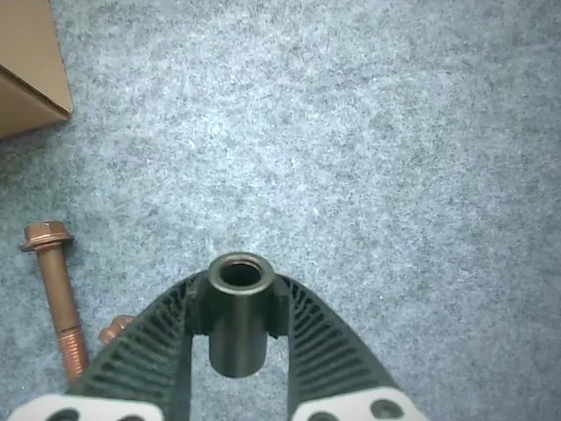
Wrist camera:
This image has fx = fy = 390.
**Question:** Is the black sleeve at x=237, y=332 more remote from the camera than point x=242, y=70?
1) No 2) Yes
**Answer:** 1

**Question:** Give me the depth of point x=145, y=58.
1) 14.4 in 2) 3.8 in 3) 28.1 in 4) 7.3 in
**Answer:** 4

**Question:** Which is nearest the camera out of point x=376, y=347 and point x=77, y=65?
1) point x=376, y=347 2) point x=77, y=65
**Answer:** 1

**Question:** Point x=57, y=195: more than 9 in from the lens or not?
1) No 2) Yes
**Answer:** 1

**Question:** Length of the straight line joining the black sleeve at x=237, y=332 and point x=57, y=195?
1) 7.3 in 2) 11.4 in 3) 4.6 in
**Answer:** 3

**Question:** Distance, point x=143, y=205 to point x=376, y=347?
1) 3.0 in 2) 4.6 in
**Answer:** 2

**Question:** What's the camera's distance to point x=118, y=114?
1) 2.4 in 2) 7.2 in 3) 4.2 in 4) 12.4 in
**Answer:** 2

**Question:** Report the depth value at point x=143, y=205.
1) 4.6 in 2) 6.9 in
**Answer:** 2

